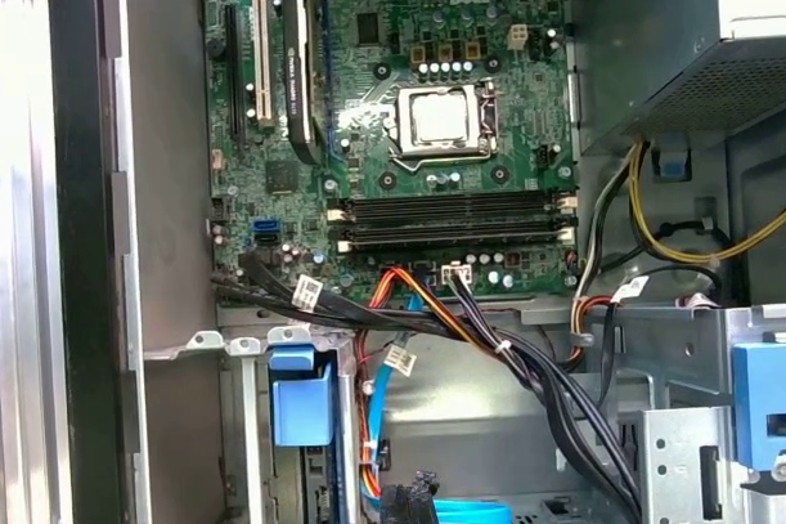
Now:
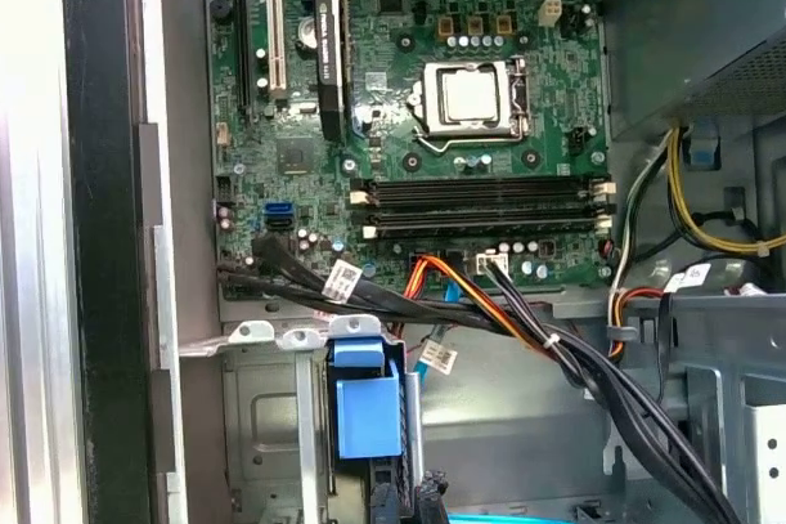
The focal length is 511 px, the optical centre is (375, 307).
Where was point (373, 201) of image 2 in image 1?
[350, 218]
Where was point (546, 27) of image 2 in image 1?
[515, 50]
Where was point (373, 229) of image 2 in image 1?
[346, 244]
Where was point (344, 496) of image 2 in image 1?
[283, 478]
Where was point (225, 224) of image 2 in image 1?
[219, 240]
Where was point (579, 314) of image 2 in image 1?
[546, 321]
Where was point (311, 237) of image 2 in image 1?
[294, 251]
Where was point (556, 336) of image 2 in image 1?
[507, 342]
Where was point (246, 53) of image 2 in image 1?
[238, 86]
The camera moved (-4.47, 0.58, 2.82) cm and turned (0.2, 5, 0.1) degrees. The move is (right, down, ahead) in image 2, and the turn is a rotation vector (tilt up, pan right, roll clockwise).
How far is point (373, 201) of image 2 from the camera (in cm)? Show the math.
Same point in image 1: (350, 218)
Lens distortion: small
With the camera's turn undone = (350, 218) rotated by (-0.2, -5, -0.1) degrees = (305, 219)
Parallax in x = 305 - 373 = -68 px
Pixels from centre = 305 - 375 = -70 px
Depth = (focal length · move right - pixels from centre · move ahead) / parallax = (511 · (-4.47) - (-70) · 2.82) / (-68) = (-2284.17 - (-197.4)) / (-68) = -2086.77 / (-68) = 30.7 cm
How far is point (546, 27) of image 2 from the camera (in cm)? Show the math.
Same point in image 1: (515, 50)
Lens distortion: small
With the camera's turn undone = (515, 50) rotated by (-0.2, -5, -0.1) degrees = (467, 57)
Parallax in x = 467 - 546 = -79 px
Pixels from centre = 467 - 375 = 92 px
Depth = (focal length · move right - pixels from centre · move ahead) / parallax = (511 · (-4.47) - 92 · 2.82) / (-79) = (-2284.17 - 259.44) / (-79) = -2543.61 / (-79) = 32.2 cm
